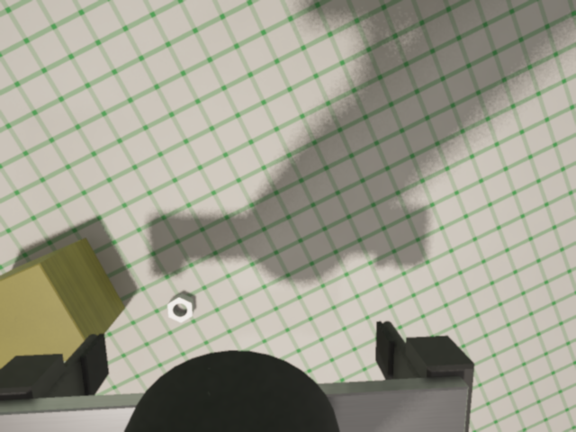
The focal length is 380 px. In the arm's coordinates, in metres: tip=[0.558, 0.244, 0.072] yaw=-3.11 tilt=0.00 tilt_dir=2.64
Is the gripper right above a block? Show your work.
Block: at (56, 303)
Where the gripper would land: (249, 285)
Error right in the picture ≈ -0.082 m
Error up in the picture ≈ 0.013 m (measured parallel to the ground, though from here the point appears below the landing spot)
Picture right, in the arm's axes = (cos(yaw), sin(yaw)) = (cos(-3.11), sin(-3.11)) = (-1.000, -0.032)
Picture up, in the arm's axes = (-sin(yaw), cos(yaw)) = (0.032, -1.000)
Move = error right × picture right + error up × picture up = -0.082 × (-1.000, -0.032) + 0.013 × (0.032, -1.000) = (0.082, -0.010) m
Goal = tip + move = (0.558, 0.244) + (0.082, -0.010) = (0.640, 0.234) m
Distance to move = √(0.082² + (-0.010)²) = 0.083 m
Lined up (within 0.02 m)? 0.083 ≥ 0.02, so no
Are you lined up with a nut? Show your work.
Nut: at (176, 312)
Where the gripper would land: (249, 285)
Error right in the picture ≈ -0.040 m
Error up in the picture ≈ -0.013 m
Picture right, in the arm's axes = (cos(yaw), sin(yaw)) = (cos(-3.11), sin(-3.11)) = (-1.000, -0.032)
Picture up, in the arm's axes = (-sin(yaw), cos(yaw)) = (0.032, -1.000)
Move = error right × picture right + error up × picture up = -0.040 × (-1.000, -0.032) + (-0.013) × (0.032, -1.000) = (0.040, 0.014) m
Goal = tip + move = (0.558, 0.244) + (0.040, 0.014) = (0.598, 0.258) m
Distance to move = √(0.040² + 0.014²) = 0.042 m
Lined up (within 0.02 m)? 0.042 ≥ 0.02, so no
